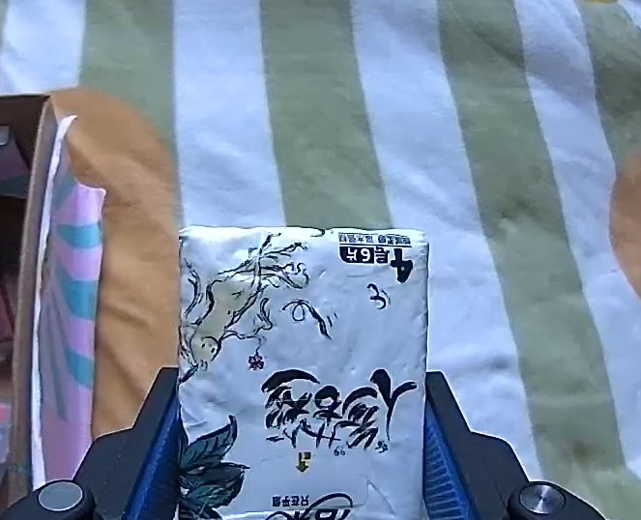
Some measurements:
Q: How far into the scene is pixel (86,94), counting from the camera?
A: 0.385 m
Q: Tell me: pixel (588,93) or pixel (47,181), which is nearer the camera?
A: pixel (47,181)
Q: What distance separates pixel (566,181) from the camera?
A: 0.436 m
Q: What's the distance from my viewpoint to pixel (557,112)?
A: 0.449 m
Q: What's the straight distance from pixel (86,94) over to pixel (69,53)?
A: 0.040 m
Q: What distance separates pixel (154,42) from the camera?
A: 0.410 m
